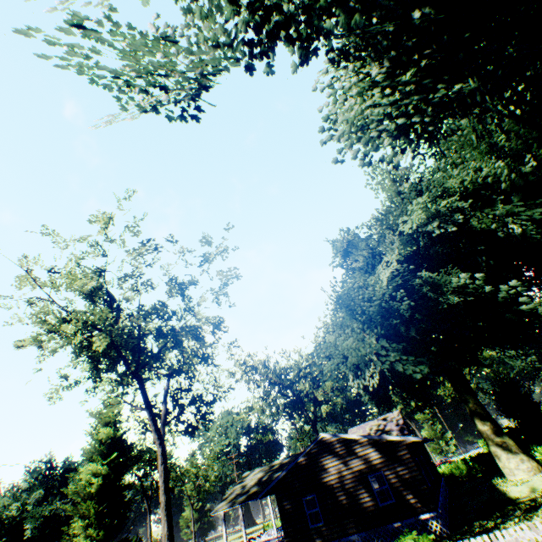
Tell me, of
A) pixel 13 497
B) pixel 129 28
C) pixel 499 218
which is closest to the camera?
pixel 129 28

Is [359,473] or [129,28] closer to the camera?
[129,28]

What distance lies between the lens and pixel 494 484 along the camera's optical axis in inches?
819

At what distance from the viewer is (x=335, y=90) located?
452 inches

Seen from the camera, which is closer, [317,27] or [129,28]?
[129,28]

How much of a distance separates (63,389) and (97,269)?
10.2 metres

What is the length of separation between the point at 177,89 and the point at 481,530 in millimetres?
24031

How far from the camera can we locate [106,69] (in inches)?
272

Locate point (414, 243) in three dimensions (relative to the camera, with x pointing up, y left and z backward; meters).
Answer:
(2.13, -11.09, -20.94)

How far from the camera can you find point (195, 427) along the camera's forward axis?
19750 mm

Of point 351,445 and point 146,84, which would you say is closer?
point 146,84

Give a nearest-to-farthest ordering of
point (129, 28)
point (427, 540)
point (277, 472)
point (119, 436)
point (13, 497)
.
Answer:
point (129, 28) < point (427, 540) < point (277, 472) < point (119, 436) < point (13, 497)

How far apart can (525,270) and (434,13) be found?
30801mm

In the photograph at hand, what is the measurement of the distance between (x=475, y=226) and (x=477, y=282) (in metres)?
6.48

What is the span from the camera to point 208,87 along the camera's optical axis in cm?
778

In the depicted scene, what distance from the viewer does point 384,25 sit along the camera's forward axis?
7918mm

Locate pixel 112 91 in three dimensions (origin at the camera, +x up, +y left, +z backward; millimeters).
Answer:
(5157, 4550, -7766)

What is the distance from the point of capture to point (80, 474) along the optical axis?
907 inches

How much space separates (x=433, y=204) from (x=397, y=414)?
4938cm

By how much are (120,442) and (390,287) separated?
28.6 metres

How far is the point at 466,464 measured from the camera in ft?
110

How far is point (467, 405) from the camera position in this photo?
78.9 ft

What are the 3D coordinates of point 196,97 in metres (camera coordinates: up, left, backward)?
(4.96, 2.12, -7.77)
